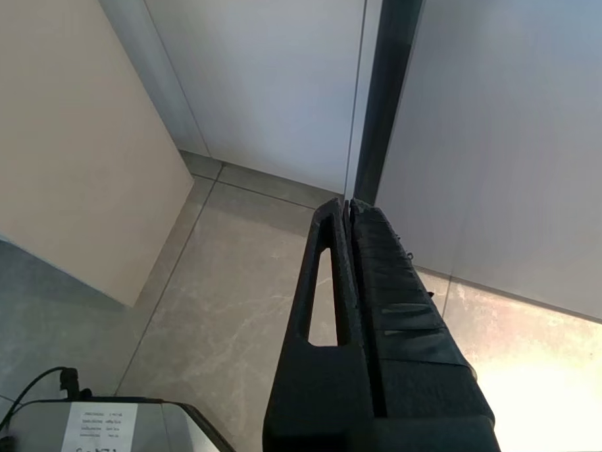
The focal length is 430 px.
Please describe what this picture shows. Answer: The picture shows a black gripper extending over a grey tiled floor, with pale flat panels around it and part of a device with a cable at the lower left.
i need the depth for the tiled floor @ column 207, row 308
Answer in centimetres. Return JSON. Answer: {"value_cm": 91.3}
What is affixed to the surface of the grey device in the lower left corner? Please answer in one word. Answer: Label
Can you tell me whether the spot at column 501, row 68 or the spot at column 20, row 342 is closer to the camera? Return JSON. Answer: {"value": "spot at column 501, row 68"}
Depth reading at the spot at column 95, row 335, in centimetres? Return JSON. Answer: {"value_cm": 91.0}
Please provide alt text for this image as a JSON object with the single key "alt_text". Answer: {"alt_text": "View past a black gripper towards a tiled floor and pale panels"}
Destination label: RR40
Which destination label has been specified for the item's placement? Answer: The specified destination label is RR40.
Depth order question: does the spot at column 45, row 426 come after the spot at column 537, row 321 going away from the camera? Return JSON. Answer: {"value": false}
